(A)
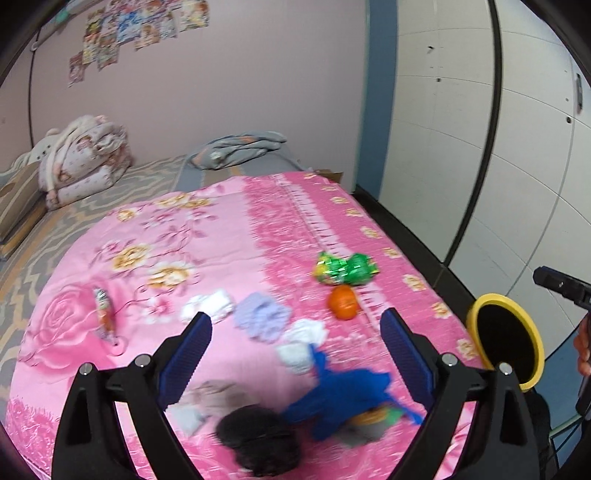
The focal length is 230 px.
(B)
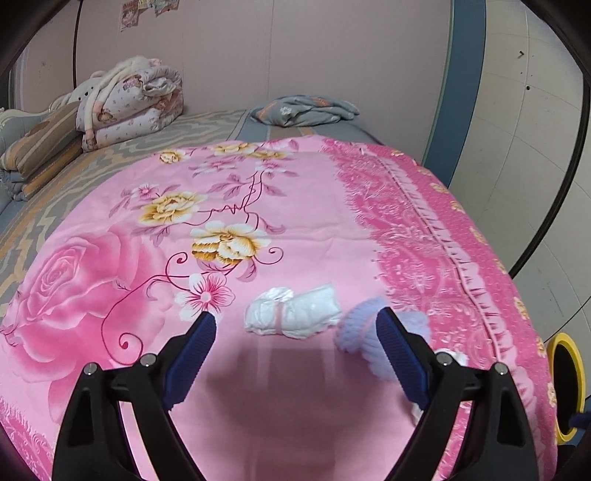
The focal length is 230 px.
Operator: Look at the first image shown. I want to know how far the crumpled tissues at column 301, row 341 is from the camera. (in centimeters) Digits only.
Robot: 25.9
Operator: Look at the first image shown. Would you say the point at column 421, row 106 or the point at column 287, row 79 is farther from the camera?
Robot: point at column 287, row 79
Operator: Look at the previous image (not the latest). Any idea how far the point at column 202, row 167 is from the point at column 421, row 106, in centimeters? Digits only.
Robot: 123.8
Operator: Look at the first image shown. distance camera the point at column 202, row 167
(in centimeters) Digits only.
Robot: 102.9
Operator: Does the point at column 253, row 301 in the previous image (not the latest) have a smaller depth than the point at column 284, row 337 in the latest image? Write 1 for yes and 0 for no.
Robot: 0
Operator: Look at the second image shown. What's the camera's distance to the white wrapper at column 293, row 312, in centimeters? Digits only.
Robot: 18.3
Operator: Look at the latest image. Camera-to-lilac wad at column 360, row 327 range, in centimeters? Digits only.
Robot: 17.5
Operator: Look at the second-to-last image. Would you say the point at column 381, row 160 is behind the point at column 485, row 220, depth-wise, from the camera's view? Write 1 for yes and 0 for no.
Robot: 1
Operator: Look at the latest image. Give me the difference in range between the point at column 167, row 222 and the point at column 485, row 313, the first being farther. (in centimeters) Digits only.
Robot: 8.4
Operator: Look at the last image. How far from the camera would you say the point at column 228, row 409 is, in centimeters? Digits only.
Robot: 14.2
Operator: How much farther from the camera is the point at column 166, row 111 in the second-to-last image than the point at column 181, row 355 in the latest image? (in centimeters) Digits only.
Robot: 110.8
